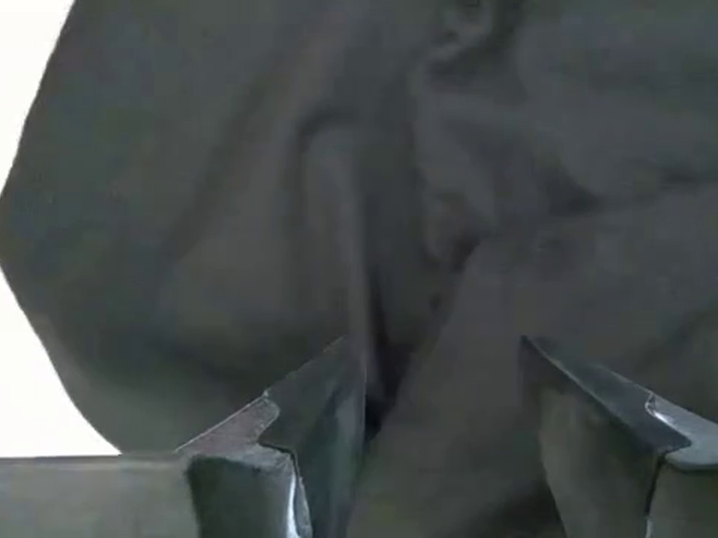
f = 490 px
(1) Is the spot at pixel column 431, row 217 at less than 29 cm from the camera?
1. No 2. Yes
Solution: 2.
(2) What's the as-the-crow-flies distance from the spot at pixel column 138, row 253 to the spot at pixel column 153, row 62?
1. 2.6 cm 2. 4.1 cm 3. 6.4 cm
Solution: 3.
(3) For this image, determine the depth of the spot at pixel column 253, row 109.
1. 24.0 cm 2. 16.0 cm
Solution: 2.
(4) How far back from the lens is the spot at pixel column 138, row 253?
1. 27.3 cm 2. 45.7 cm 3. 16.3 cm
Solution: 3.
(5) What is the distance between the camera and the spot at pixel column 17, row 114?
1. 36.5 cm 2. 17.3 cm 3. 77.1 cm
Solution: 2.
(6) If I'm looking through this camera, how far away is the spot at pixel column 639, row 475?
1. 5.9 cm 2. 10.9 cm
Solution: 1.
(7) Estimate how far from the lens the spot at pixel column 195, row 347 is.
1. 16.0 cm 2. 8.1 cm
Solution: 1.
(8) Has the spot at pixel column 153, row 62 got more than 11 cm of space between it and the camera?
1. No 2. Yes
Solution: 2.
